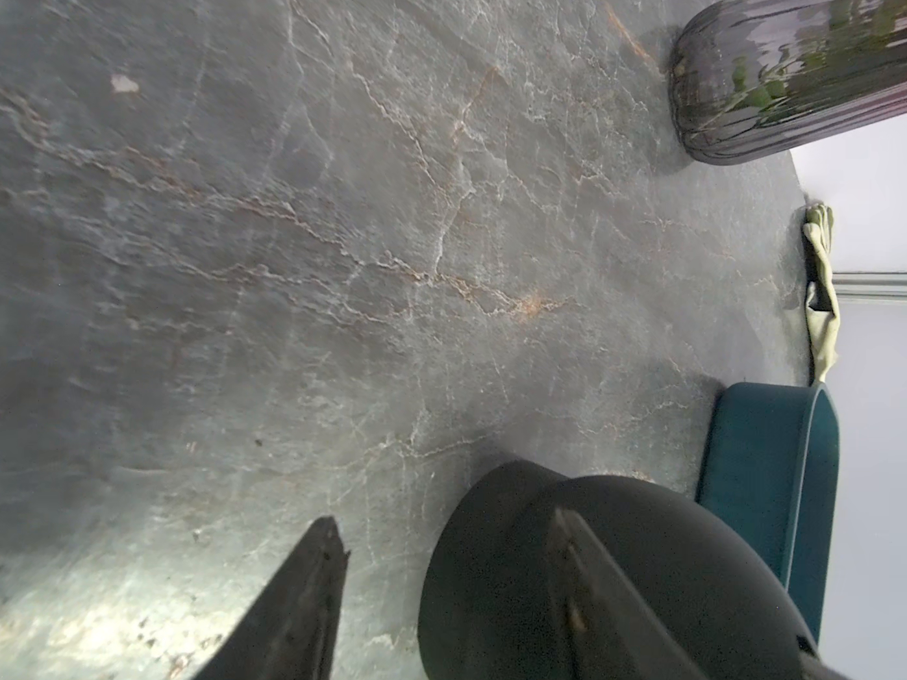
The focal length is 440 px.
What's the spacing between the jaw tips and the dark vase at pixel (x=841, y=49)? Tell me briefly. Approximately 32.6 cm.
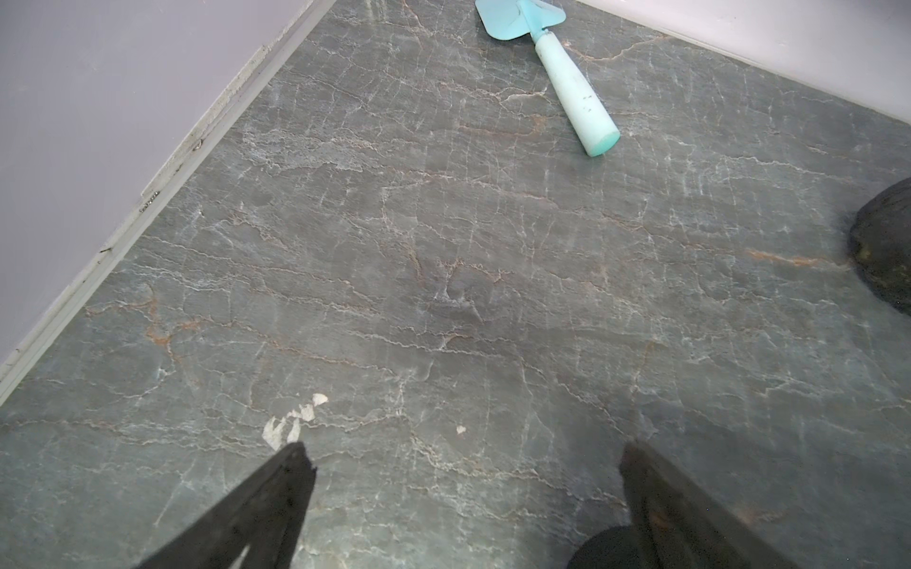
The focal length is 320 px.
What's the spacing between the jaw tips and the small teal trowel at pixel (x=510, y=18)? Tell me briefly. Approximately 31.9 cm.
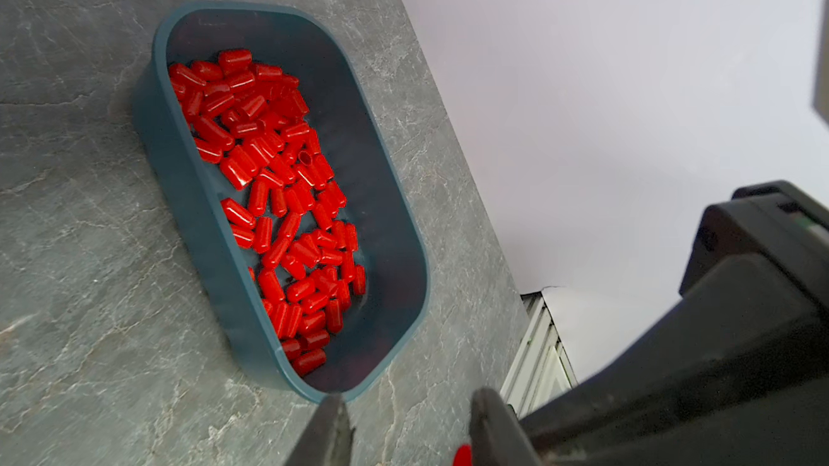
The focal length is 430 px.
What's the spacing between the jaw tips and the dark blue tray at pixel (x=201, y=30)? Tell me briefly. Approximately 25.9 cm.
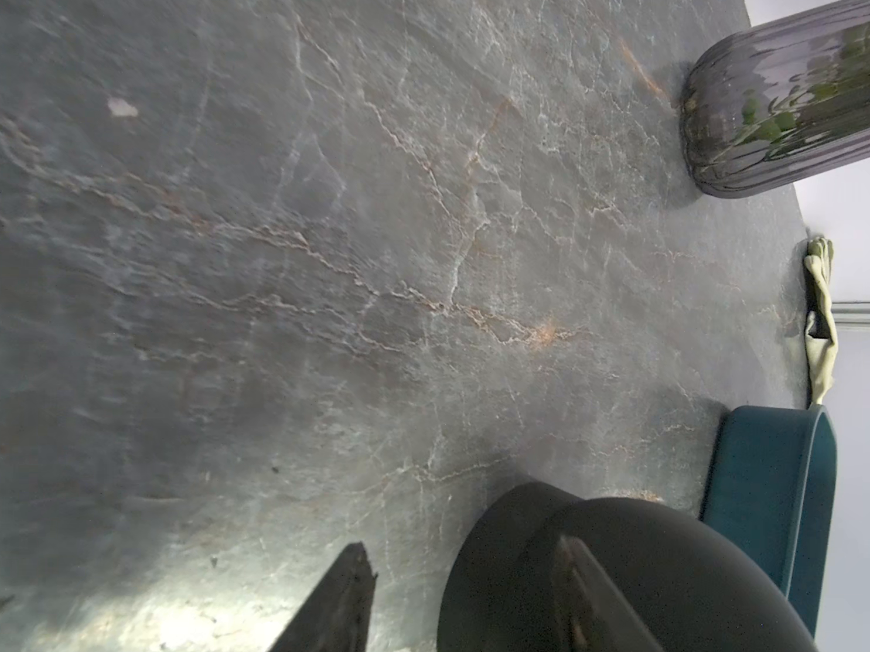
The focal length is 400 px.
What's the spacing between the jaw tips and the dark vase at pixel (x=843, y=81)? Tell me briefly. Approximately 32.2 cm.
